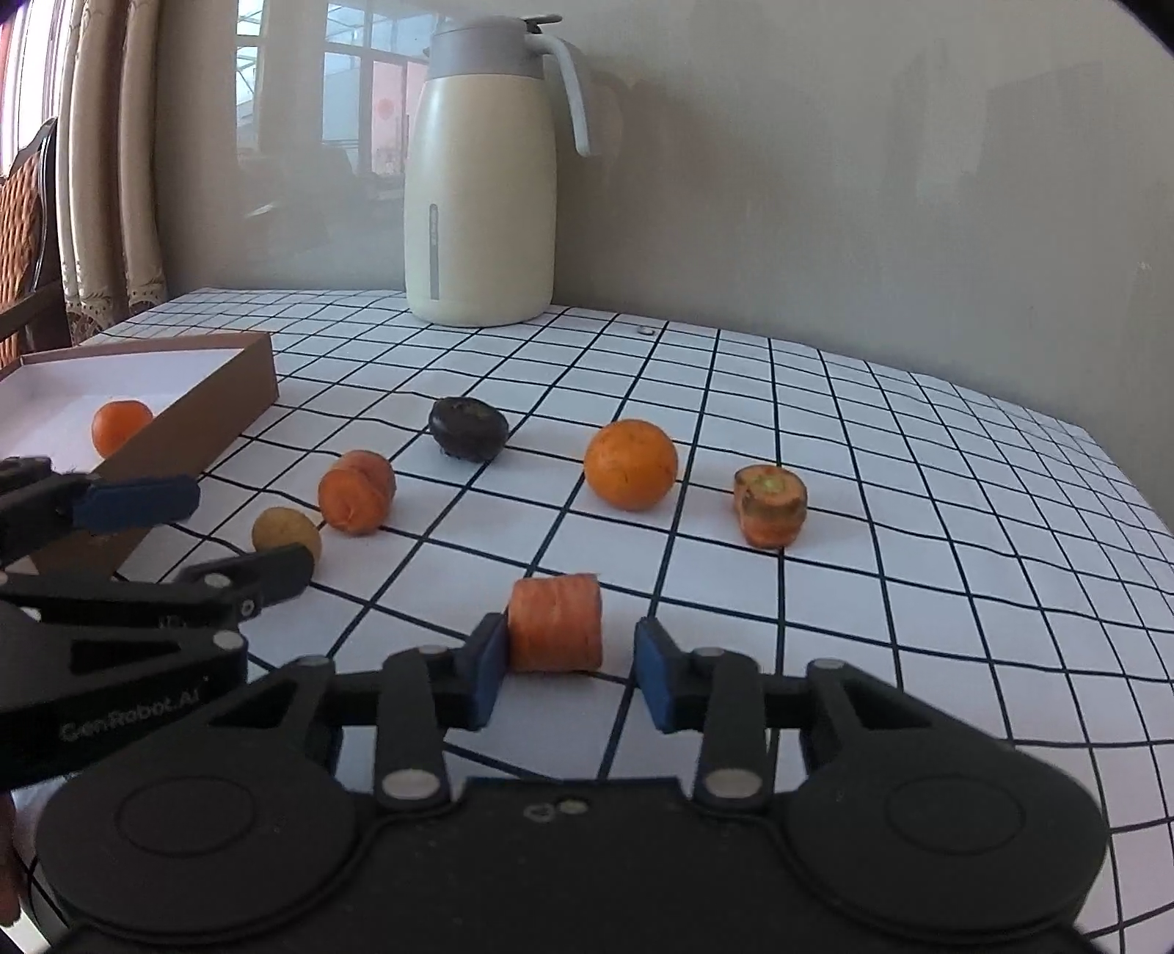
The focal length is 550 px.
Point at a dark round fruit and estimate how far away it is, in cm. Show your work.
Position in the image: (468, 428)
Endpoints: (428, 418), (507, 440)
Size in the image = √((507 - 428)² + (440 - 418)²) = 82 px
Real size ≈ 3.9 cm
Distance = focal length · real size / size in the image = 550 · 3.9 / 82 = 26.2 cm
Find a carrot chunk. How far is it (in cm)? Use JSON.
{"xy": [556, 622], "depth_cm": 13.7}
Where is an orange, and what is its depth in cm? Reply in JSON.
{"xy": [119, 426], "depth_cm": 22.2}
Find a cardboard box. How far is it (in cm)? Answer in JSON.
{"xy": [184, 426], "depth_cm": 22.2}
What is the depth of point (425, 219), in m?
0.38
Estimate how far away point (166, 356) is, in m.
0.30
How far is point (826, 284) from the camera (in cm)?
43.3
